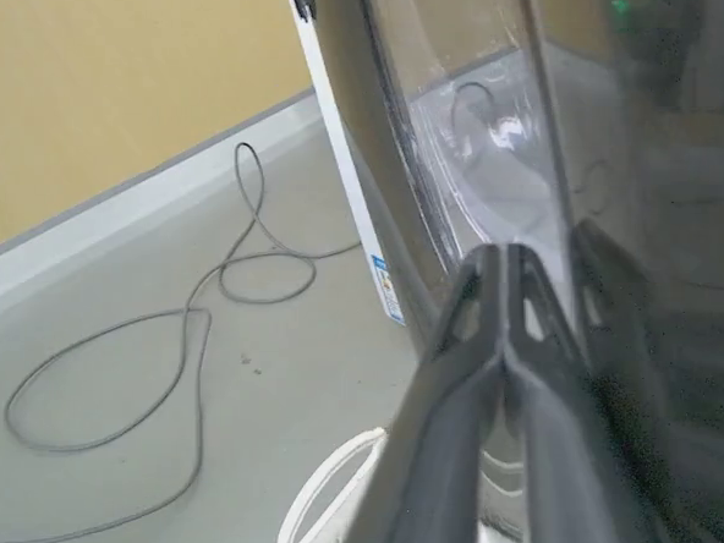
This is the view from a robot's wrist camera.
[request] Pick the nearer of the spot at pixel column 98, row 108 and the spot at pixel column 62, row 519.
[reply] the spot at pixel column 62, row 519
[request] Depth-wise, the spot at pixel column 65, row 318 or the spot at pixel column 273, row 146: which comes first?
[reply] the spot at pixel column 65, row 318
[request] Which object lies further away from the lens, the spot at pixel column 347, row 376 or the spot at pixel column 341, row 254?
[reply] the spot at pixel column 341, row 254
